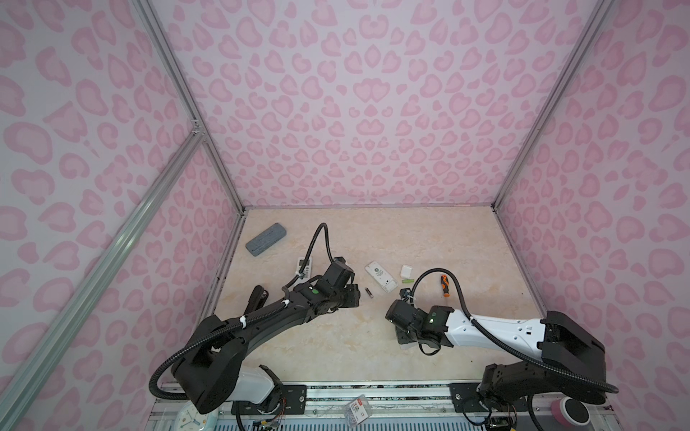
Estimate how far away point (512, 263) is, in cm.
104.0
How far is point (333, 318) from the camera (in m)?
0.899
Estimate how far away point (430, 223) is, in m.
1.175
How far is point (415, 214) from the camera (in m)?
1.210
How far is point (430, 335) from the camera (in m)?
0.590
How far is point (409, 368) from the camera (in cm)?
80.0
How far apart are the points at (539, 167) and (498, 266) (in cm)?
39.9
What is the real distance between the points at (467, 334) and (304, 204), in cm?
91.2
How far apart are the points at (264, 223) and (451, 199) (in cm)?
85.5
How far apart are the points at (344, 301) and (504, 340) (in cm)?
39.9
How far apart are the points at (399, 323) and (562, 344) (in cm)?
31.9
